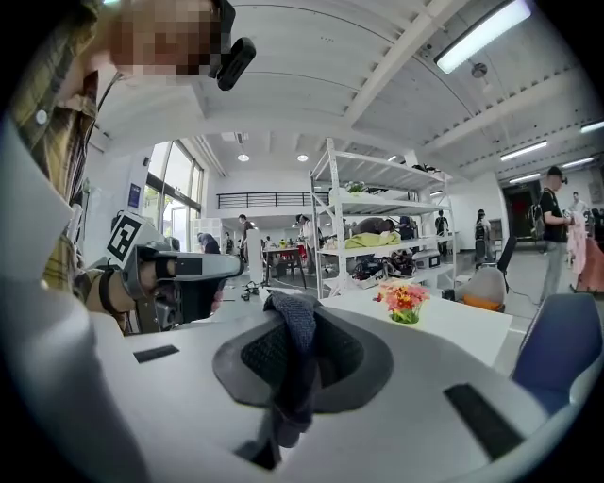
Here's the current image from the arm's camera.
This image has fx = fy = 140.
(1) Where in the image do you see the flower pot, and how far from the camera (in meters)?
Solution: column 405, row 305, 0.35m
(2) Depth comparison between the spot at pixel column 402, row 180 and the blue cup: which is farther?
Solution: Not in view
